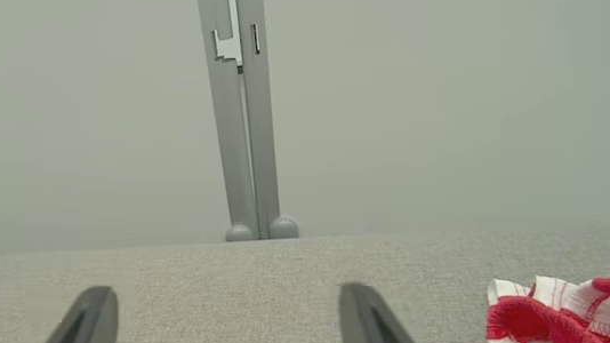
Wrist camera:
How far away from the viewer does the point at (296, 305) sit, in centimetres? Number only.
34.4
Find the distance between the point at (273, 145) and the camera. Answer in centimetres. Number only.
69.0
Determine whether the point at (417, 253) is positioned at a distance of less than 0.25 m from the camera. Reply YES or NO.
NO
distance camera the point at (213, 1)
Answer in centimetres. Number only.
62.6
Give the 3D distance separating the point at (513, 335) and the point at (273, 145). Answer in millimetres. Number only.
445
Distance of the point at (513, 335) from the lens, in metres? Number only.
0.281
